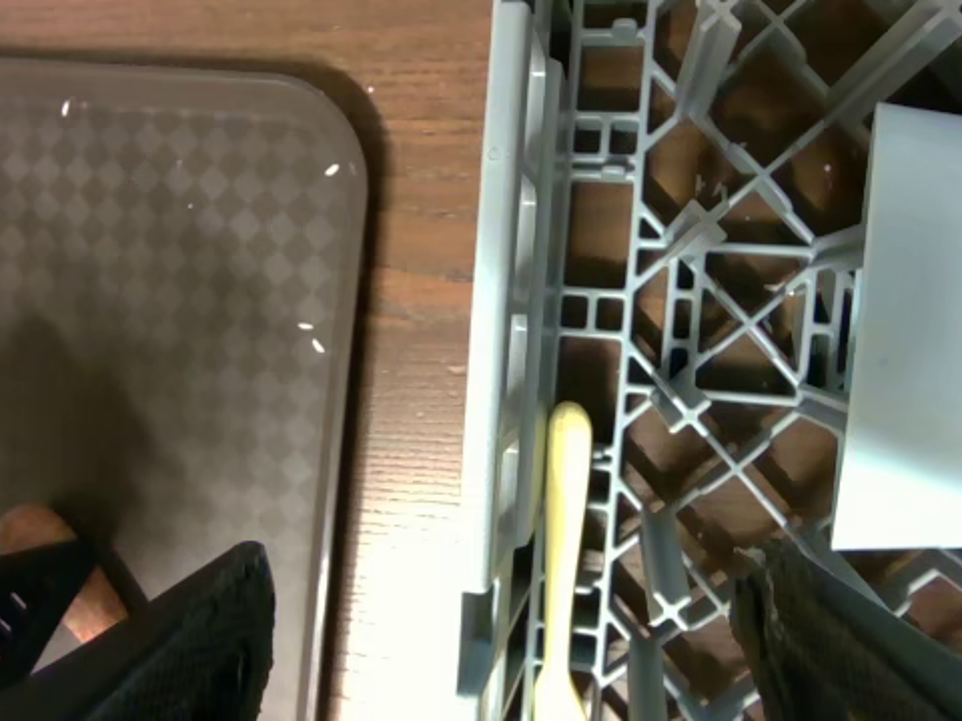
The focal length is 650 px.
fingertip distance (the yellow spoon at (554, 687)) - 19.2 centimetres
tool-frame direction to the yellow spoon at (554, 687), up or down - down
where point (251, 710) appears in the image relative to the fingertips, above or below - below
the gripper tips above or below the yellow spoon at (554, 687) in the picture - above
